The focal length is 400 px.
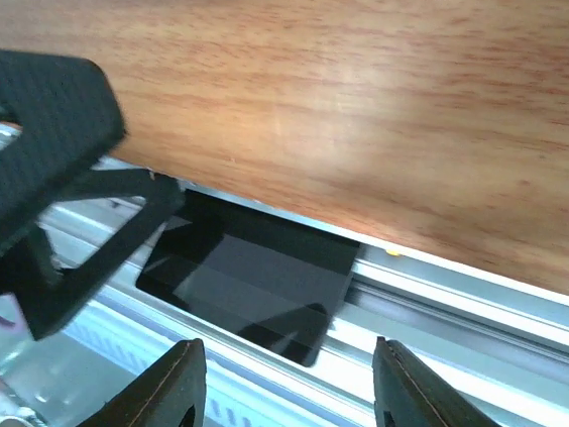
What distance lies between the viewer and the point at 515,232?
0.303 ft

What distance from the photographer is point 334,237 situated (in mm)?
144

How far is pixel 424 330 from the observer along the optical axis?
0.133m

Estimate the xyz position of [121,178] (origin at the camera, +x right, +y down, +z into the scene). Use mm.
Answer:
(-63, -14, 152)

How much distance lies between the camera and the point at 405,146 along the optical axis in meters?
0.095

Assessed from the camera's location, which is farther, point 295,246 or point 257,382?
point 257,382

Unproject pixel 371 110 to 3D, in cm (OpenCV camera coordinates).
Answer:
(2.1, -2.4, 9.5)

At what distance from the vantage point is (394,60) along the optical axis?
0.086 metres

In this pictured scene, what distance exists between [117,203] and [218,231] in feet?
0.201

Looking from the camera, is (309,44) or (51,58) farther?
(309,44)

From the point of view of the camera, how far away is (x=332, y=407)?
6.63 inches

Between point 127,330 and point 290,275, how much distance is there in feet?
0.446

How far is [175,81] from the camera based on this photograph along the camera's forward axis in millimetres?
121

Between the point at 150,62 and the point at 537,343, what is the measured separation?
0.148m

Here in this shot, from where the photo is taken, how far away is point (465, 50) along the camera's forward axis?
0.078 meters

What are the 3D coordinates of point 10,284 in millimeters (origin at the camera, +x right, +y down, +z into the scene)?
(-102, 26, 146)

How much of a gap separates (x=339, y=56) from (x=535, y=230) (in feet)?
0.197

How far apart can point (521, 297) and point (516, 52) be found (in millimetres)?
80

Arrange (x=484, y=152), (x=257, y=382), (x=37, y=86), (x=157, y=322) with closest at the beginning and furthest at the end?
1. (x=37, y=86)
2. (x=484, y=152)
3. (x=257, y=382)
4. (x=157, y=322)

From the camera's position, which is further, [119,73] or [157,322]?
[157,322]

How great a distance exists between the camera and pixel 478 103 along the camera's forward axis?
0.082m

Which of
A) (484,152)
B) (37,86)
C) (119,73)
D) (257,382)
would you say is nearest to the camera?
(37,86)
